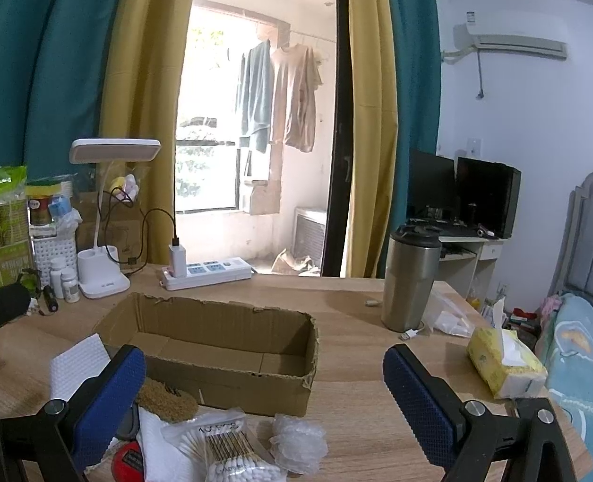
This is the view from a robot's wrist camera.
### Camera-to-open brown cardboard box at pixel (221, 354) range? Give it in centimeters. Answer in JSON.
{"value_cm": 36.1}

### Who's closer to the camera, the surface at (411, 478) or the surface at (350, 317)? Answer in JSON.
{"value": "surface at (411, 478)"}

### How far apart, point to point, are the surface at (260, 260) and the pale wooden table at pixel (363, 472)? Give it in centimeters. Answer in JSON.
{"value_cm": 262.4}

